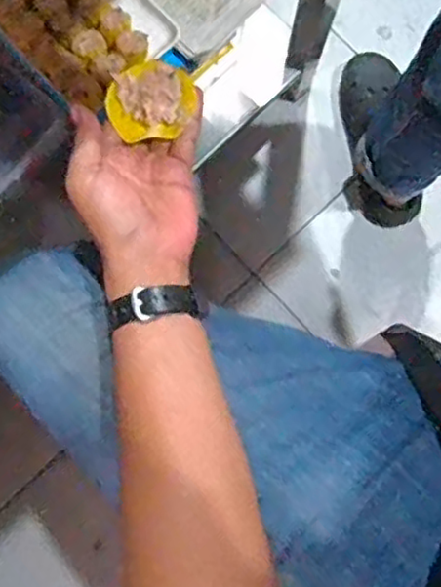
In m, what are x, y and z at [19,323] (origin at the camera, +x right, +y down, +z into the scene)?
(-0.147, 0.020, 0.483)

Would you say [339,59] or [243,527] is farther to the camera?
[339,59]

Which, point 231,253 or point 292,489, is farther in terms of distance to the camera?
point 231,253

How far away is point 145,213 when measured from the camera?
46.0 cm

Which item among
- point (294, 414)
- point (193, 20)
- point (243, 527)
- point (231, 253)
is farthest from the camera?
point (231, 253)

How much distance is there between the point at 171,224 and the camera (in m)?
0.47

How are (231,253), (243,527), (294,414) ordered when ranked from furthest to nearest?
(231,253) > (294,414) > (243,527)

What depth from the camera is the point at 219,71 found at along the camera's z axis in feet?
3.33

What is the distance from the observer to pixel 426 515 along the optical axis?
0.45m

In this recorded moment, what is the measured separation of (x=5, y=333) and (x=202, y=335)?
0.492 feet

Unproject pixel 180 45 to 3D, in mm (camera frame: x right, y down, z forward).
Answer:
(-45, -276, 704)

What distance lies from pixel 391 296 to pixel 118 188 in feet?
2.33

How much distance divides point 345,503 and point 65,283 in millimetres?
251

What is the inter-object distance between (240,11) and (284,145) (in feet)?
1.30

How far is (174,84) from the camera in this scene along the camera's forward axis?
1.620 ft

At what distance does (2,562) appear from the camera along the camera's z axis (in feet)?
3.76

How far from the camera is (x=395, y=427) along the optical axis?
0.47 meters

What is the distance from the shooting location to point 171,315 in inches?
17.65

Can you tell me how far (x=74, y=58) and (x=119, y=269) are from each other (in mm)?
341

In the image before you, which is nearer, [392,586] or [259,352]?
[392,586]

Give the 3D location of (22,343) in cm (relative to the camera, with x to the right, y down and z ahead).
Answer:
(-14.5, 3.5, 48.7)

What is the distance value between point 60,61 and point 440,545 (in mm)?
568

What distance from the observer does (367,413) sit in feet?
1.56
